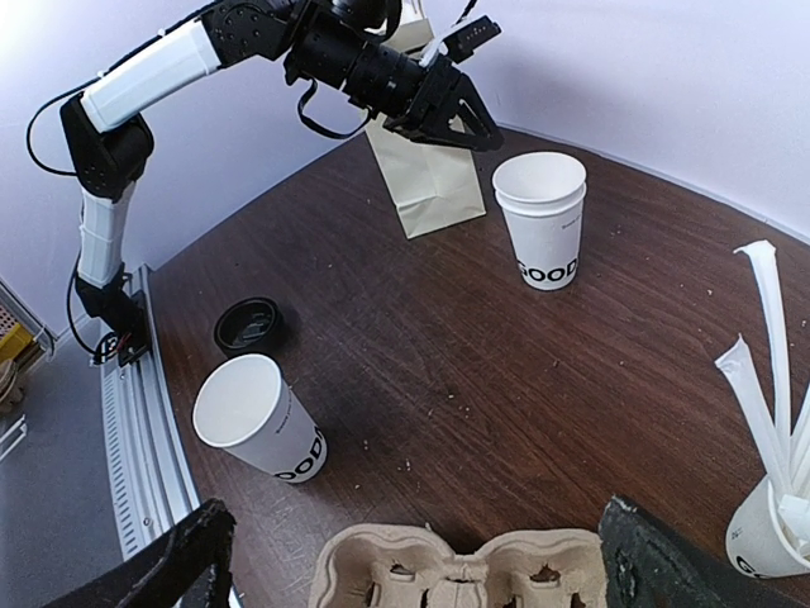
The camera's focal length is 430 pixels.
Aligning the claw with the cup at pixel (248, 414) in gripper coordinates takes 0.126 m to the left and 0.115 m down.
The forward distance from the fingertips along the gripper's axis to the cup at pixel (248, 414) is 0.182 m.
